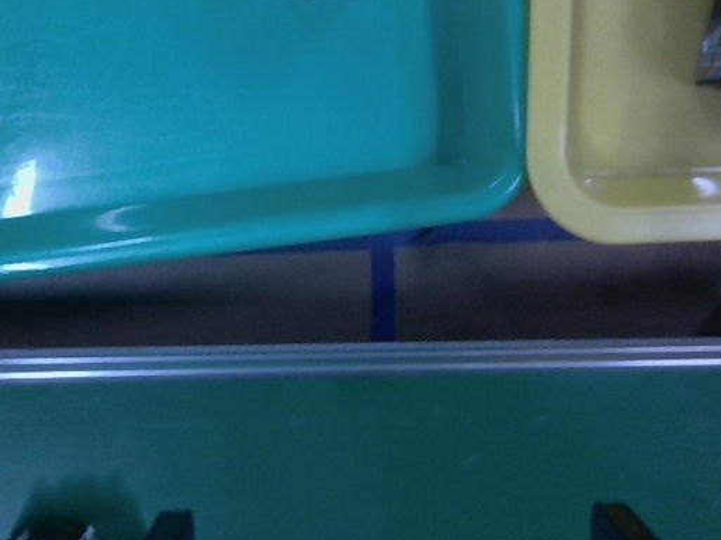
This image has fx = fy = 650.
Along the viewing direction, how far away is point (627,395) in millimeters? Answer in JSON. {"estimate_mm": 220}
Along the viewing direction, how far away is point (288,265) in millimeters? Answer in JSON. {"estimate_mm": 273}
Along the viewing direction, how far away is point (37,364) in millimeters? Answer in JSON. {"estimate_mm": 213}
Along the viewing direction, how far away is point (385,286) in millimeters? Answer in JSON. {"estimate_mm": 278}
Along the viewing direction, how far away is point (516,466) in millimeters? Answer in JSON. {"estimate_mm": 222}
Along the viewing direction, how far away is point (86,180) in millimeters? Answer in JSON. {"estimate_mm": 258}
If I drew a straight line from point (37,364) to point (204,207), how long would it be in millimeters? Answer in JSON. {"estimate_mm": 84}
